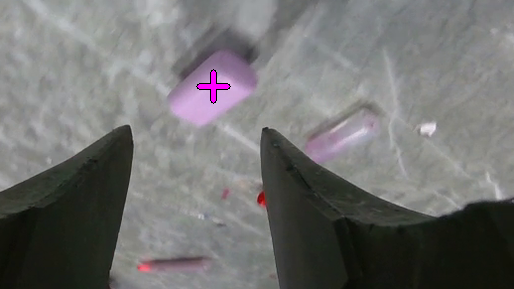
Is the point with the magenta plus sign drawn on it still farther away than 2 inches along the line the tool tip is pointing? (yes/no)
No
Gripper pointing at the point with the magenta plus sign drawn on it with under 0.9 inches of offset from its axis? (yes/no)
Yes
